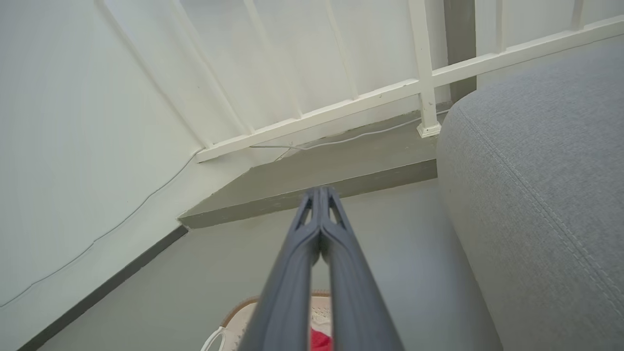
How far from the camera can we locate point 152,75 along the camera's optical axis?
30.06 inches

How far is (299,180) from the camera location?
0.846 meters

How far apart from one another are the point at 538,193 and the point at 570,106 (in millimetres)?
123

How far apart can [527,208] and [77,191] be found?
110.8 centimetres

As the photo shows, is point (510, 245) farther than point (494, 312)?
No

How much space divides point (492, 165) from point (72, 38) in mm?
1053

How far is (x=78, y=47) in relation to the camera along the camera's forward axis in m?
0.654

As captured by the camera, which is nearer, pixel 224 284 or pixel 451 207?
pixel 451 207

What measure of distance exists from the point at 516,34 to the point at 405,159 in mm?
442

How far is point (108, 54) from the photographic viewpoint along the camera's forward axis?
699 mm

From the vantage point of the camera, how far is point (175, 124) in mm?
861

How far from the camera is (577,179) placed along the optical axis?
19.8 cm

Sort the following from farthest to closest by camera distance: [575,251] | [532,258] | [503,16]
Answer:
[503,16] > [532,258] > [575,251]

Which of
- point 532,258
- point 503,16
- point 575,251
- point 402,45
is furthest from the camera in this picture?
point 402,45

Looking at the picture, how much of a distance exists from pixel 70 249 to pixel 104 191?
0.231 m

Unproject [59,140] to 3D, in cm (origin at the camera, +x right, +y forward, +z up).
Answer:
(-77.2, 68.5, 10.4)

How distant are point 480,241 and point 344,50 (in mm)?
568

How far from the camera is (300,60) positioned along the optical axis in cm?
88.6

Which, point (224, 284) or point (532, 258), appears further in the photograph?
point (224, 284)

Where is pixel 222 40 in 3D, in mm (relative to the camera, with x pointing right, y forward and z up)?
(-336, 868, 497)

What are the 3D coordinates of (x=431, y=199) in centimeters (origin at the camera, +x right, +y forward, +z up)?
(32.4, 64.8, -6.9)

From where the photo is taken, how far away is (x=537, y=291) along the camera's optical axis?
199 mm

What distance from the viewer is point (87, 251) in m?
0.804
